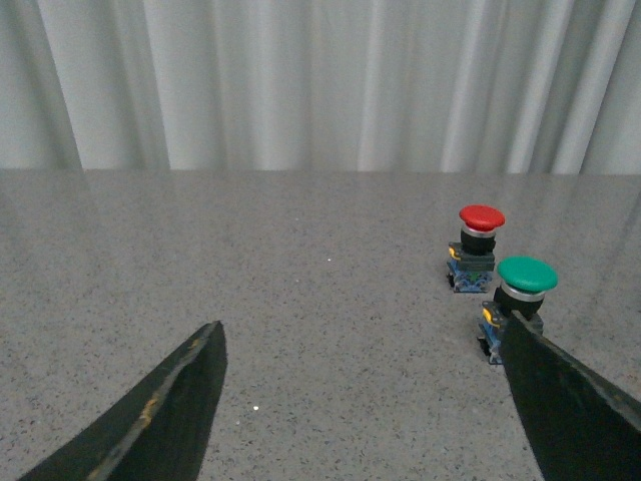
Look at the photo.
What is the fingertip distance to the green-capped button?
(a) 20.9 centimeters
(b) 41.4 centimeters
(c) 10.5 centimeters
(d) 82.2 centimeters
(a) 20.9 centimeters
